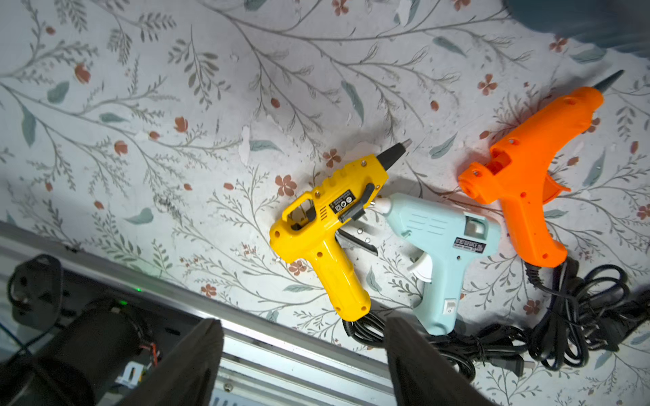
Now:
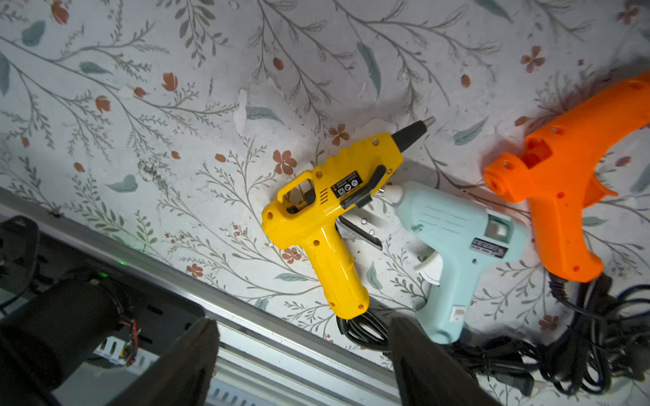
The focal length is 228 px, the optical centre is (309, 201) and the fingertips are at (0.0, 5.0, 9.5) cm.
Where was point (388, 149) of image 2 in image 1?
[375, 169]
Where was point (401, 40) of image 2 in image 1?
[378, 77]
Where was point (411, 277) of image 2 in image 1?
[406, 277]
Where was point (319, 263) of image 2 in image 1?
[323, 272]
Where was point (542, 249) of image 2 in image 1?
[516, 242]
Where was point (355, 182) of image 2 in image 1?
[349, 199]
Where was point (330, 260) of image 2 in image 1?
[333, 269]
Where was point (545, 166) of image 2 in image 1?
[507, 172]
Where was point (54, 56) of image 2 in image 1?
[77, 110]
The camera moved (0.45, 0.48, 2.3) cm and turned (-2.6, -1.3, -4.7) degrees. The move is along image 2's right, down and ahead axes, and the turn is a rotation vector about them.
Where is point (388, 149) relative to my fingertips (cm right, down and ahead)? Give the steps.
Same point in image 1: (375, 169)
Lens distortion: small, but non-square pixels can throw off triangulation
Depth by eye ≈ 14.5 cm
Right of the camera ≈ 5.1 cm
Down from the camera ≈ -3.1 cm
Offset = (right, down, depth) - fingertips = (5.1, -3.1, 14.5) - (0.0, 5.0, 9.5) = (5.1, -8.1, 5.0) cm
Would closing now pinch that exact spot? no
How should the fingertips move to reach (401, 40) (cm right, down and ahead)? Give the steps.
Same point in image 1: (378, 77)
Lens distortion: small
Corrected for the turn = (378, 77) rotated by (2.6, 1.3, 4.7) degrees = (396, 69)
Shift in y = 69 - 40 = 29 px
Pixels from centre = 69 - 201 = -132 px
Depth = (focal length * move down - pixels from centre * move ahead) / shift = (228 * 0.48 - (-132) * 2.3) / 29 = (109.44 - (-303.6)) / 29 = 413.04 / 29 = 14.2 cm
Right of the camera ≈ 5.8 cm
Down from the camera ≈ -9.4 cm
Offset = (right, down, depth) - fingertips = (5.8, -9.4, 14.2) - (0.0, 5.0, 9.5) = (5.8, -14.4, 4.7) cm
Would closing now pinch that exact spot? no
